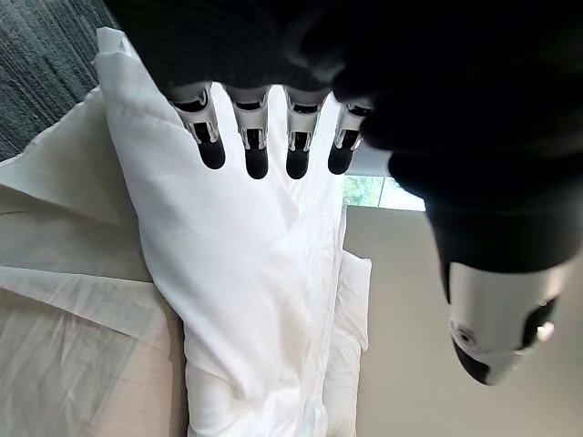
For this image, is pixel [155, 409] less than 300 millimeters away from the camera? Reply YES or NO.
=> YES.
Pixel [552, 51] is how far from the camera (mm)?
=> 49
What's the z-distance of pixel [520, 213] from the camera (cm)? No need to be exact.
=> 7
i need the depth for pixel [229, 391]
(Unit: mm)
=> 263
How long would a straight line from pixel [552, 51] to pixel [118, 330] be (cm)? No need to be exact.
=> 28
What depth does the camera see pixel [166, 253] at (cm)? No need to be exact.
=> 24
